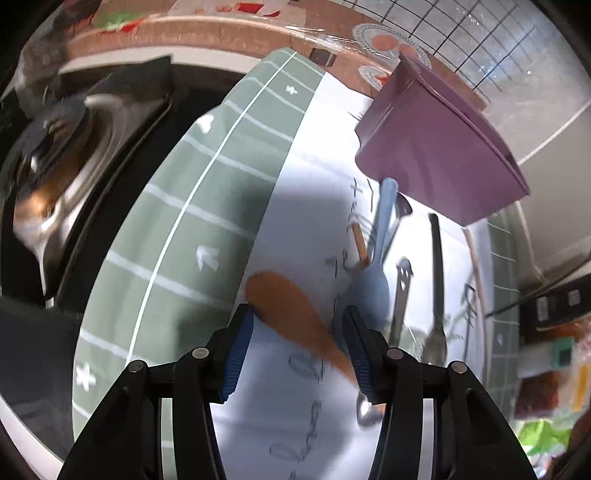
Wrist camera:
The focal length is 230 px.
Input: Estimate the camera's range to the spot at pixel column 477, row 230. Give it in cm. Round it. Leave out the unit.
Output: 24
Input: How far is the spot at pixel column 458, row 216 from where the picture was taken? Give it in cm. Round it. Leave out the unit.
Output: 21
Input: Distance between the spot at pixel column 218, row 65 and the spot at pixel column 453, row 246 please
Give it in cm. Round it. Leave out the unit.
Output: 35
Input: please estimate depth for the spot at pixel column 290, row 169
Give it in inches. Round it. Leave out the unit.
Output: 7
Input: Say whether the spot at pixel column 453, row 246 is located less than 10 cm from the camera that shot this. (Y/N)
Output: N
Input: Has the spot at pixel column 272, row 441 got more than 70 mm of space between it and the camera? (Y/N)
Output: Y
